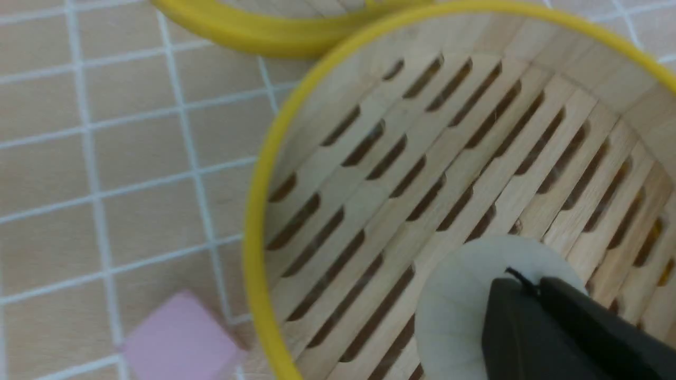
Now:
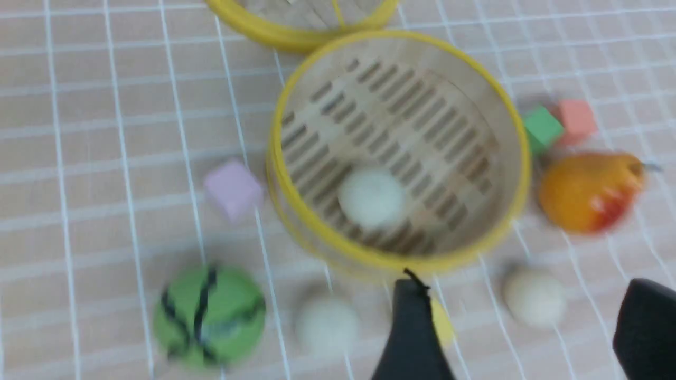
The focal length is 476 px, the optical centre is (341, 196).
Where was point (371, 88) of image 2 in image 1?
[429, 107]
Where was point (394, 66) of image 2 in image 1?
[468, 62]
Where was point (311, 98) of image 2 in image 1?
[325, 140]
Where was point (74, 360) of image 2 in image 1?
out of view
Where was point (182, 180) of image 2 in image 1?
[107, 314]
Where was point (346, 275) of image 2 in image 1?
out of view
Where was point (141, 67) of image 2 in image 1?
[32, 115]
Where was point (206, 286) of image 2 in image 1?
out of view
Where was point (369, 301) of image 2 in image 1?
out of view
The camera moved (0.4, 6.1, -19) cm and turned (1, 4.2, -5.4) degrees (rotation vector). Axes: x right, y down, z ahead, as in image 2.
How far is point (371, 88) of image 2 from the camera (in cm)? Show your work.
Same point in image 1: (429, 107)
Lens distortion: small
With the camera's turn undone = (429, 107) rotated by (-1, -4.2, 5.4) degrees = (401, 123)
Disparity in y = 123 − 88 = 35 px
Pixels from centre = 123 − 196 = -73 px
Depth = (focal length × move down − pixels from centre × move ahead) ÷ disparity = (476 × 6.1 − (-73) × (-19)) ÷ 35 = (2903.6 − 1387) ÷ 35 = 1516.6 ÷ 35 = 43.3 cm
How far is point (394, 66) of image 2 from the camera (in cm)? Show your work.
Same point in image 1: (468, 62)
Lens distortion: small
With the camera's turn undone = (468, 62) rotated by (-1, -4.2, 5.4) degrees = (442, 84)
Disparity in x = 442 − 394 = 48 px
Pixels from centre = 442 − 341 = 101 px
Depth = (focal length × move right − pixels from centre × move ahead) ÷ disparity = (476 × 0.4 − 101 × (-19)) ÷ 48 = (190.4 − (-1919)) ÷ 48 = 2109.4 ÷ 48 = 43.9 cm
